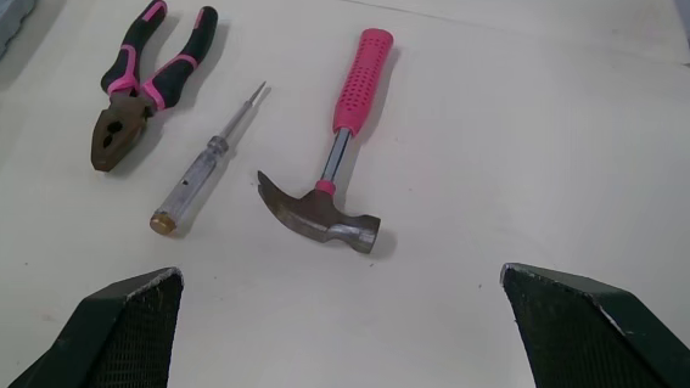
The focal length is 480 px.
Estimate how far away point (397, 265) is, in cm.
24.9
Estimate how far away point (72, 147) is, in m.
0.28
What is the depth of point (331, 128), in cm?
29.3
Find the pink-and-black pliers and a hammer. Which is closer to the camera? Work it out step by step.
Pink-and-black pliers: at (134, 100), depth ≈ 28.2 cm
Hammer: at (313, 215), depth ≈ 24.8 cm
Comparison: 24.8 < 28.2
Closer: hammer
